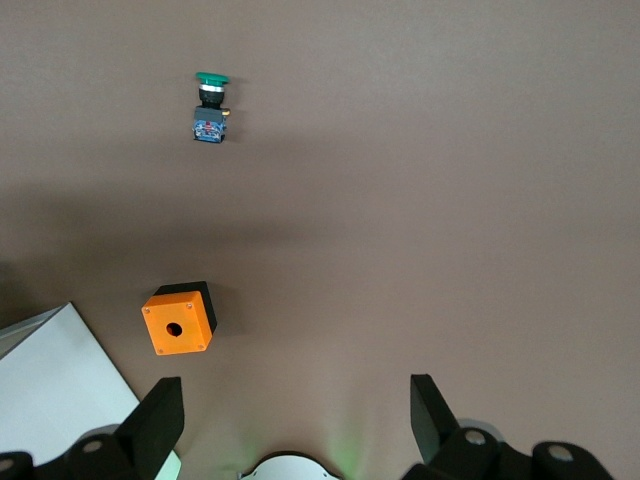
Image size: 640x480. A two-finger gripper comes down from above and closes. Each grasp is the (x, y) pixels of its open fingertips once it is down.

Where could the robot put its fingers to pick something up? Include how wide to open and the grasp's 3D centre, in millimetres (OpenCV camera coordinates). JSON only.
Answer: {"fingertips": [[192, 104], [238, 111]], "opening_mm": 58, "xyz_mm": [-132, -165, 477]}

